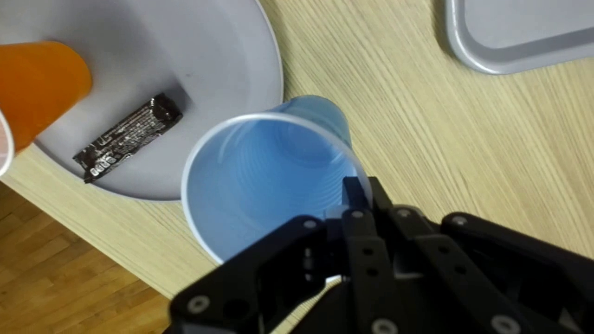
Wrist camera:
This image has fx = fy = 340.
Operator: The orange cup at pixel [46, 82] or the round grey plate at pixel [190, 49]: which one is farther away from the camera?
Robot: The round grey plate
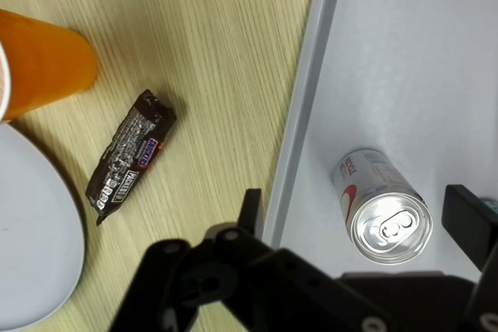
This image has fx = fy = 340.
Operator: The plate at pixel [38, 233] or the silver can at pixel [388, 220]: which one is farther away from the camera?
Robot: The plate
